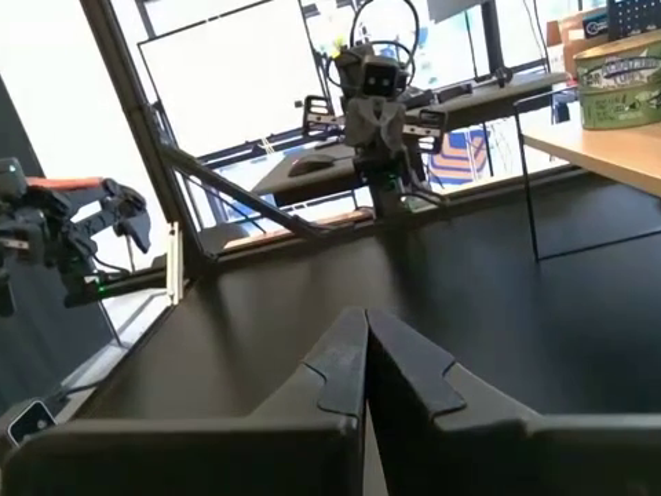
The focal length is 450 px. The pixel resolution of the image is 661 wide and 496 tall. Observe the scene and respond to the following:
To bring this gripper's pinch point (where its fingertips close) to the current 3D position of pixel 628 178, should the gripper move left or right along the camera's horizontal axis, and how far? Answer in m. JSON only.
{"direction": "right", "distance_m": 0.178}

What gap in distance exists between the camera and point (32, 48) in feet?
7.58

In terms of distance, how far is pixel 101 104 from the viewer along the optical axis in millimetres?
2676

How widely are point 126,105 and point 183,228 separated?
21.3 cm

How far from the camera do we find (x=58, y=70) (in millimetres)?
2429

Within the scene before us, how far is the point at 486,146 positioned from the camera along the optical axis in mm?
2673

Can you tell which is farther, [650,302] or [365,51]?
[365,51]

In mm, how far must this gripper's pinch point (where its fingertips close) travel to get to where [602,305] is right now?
382

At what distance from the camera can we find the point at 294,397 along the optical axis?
0.207 feet

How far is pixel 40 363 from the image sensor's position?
7.400 feet

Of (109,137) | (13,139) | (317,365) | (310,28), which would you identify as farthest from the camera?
(310,28)

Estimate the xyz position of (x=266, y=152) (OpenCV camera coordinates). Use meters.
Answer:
(-0.501, -0.746, 3.499)

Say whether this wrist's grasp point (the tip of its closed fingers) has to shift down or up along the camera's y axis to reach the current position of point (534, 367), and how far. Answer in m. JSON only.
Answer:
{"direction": "down", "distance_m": 0.075}

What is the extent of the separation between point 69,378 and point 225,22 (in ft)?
8.41

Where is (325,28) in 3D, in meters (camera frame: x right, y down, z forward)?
(-0.036, -1.573, 3.205)

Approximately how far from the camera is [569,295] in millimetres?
435

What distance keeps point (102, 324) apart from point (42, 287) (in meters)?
0.42

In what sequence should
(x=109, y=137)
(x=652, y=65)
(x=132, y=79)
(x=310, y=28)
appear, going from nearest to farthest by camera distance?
(x=652, y=65)
(x=132, y=79)
(x=109, y=137)
(x=310, y=28)

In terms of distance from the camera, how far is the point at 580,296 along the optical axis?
430 mm

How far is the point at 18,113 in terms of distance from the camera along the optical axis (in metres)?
2.19

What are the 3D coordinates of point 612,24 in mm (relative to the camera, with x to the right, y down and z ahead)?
(1300, -1034, 2069)

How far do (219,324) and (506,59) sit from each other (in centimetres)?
126.9

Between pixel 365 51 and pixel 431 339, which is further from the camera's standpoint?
pixel 365 51

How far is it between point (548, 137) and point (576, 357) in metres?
0.20

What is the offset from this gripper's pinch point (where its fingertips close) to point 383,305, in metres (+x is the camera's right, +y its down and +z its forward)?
(0.052, 0.047, 0.410)

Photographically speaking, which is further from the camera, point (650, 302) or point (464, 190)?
point (464, 190)

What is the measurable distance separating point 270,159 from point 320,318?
10.238 feet
